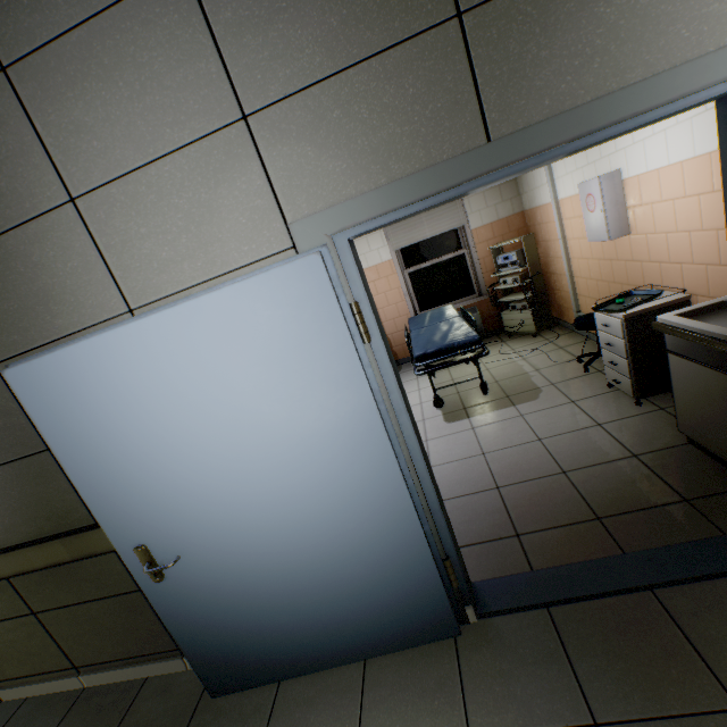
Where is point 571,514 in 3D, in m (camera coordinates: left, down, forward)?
(-1.37, 0.99, 2.38)

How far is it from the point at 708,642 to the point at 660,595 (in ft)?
0.76

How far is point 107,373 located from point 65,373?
18 cm

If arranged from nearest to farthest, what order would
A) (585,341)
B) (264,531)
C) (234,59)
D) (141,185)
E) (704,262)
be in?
(234,59) → (141,185) → (264,531) → (704,262) → (585,341)

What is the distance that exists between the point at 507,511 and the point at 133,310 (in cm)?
261

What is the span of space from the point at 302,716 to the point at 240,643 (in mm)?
460

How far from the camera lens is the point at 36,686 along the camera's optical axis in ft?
8.15

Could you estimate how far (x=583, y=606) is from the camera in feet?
6.05

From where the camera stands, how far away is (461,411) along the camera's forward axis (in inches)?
166

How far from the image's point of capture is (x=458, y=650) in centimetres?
185

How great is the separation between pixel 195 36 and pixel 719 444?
337cm

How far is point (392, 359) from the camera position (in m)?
1.71

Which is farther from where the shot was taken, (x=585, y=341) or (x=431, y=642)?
(x=585, y=341)

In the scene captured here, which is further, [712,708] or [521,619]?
[521,619]

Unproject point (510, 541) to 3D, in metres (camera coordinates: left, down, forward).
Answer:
(-0.95, 1.15, 2.35)

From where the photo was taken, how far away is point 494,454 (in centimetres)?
325

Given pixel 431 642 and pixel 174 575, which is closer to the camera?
pixel 174 575

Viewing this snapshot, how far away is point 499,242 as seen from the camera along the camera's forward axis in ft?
19.7

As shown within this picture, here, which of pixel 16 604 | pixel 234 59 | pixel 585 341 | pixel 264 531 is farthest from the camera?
pixel 585 341

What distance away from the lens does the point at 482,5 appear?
3.93 ft

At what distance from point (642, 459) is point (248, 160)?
310cm

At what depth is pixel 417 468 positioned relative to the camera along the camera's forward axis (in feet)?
5.68

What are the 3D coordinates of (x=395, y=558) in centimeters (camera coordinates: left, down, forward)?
(-16, 94, 176)
